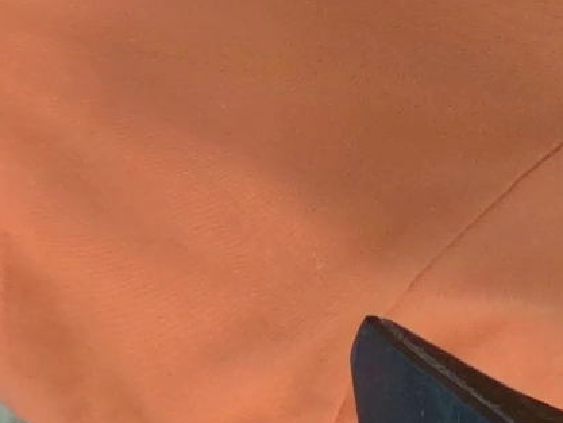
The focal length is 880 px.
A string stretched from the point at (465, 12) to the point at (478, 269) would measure 0.06 metres.
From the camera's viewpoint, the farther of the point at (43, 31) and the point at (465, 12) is the point at (43, 31).
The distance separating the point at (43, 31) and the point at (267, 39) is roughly 0.06 metres.
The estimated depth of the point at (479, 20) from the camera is 0.18 metres.
